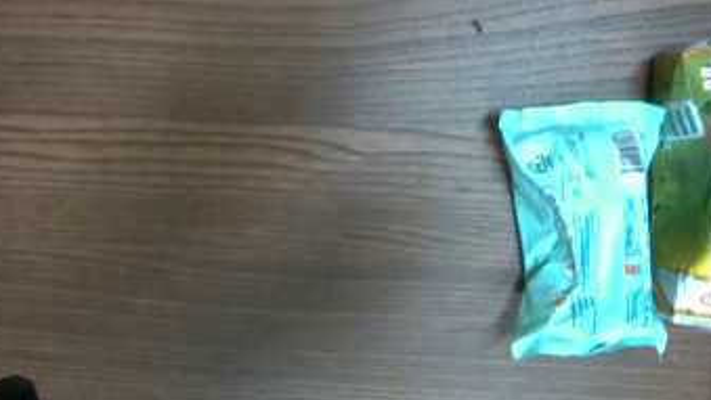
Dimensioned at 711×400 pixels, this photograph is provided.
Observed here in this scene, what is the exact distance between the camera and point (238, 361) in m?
0.37

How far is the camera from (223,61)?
353 mm

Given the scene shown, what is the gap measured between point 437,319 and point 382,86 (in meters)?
0.13

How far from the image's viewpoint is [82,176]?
36.2 cm

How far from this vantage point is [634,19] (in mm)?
344

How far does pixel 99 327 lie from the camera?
371 mm

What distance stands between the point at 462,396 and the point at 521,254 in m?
0.08

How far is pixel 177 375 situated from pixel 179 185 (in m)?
0.10

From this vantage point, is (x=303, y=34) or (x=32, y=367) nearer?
(x=303, y=34)

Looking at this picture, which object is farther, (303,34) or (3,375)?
(3,375)

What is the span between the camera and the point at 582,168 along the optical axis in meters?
0.32

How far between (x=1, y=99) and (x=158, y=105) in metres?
0.08

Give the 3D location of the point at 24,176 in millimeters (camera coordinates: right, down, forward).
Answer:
(-172, -12, 363)

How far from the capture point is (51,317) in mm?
371

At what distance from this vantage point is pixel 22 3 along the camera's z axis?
0.35 metres

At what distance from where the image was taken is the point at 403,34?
34.8 centimetres

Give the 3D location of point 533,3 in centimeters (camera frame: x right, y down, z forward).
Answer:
(9.2, -10.2, 34.4)

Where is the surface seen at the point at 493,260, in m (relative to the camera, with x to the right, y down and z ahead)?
(0.074, 0.032, 0.360)

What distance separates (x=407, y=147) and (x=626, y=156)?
0.356 feet

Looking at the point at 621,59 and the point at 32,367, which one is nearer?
the point at 621,59

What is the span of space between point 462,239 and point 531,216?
3.9cm
